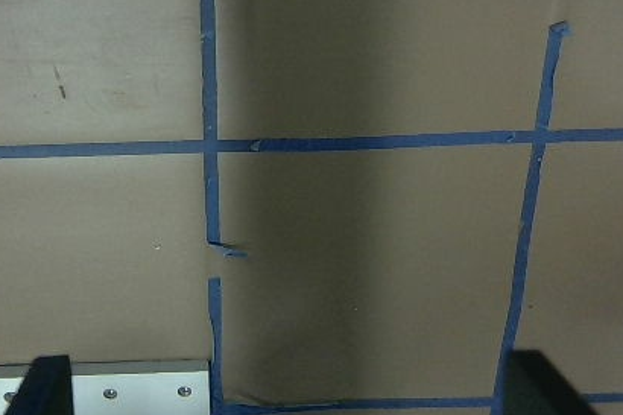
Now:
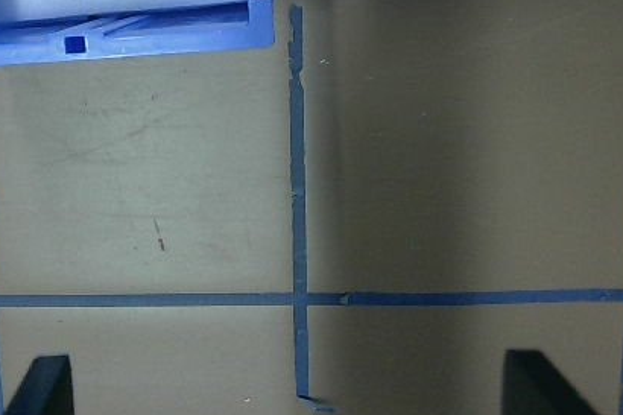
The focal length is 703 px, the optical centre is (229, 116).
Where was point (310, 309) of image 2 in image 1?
[221, 156]
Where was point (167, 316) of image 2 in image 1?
[72, 167]
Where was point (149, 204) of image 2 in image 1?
[47, 48]
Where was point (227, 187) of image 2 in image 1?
[131, 30]
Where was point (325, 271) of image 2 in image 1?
[237, 117]
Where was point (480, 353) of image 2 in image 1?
[389, 196]
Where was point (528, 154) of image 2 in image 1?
out of view
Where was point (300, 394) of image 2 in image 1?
[210, 240]
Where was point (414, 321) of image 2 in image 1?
[324, 166]
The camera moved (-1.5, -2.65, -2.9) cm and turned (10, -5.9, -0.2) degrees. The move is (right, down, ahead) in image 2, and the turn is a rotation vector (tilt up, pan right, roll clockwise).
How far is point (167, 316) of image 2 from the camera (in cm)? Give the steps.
Same point in image 1: (72, 167)
Lens distortion: small
Without the rotation = (72, 167) rotated by (-10, 5.9, 0.2) degrees = (143, 291)
Disparity in y = 291 - 316 = -25 px
Pixels from centre = 291 - 116 = 175 px
Depth = (focal length × move down - pixels from centre × move ahead) / disparity = (703 × (-2.65) - 175 × (-2.9)) / (-25) = (-1862.95 - (-507.5)) / (-25) = -1355.45 / (-25) = 54.2 cm
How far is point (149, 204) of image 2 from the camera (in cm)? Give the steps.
Same point in image 1: (47, 48)
Lens distortion: small
Without the rotation = (47, 48) rotated by (-10, 5.9, 0.2) degrees = (123, 171)
Disparity in y = 171 - 204 = -33 px
Pixels from centre = 171 - 116 = 55 px
Depth = (focal length × move down - pixels from centre × move ahead) / disparity = (703 × (-2.65) - 55 × (-2.9)) / (-33) = (-1862.95 - (-159.5)) / (-33) = -1703.45 / (-33) = 51.6 cm
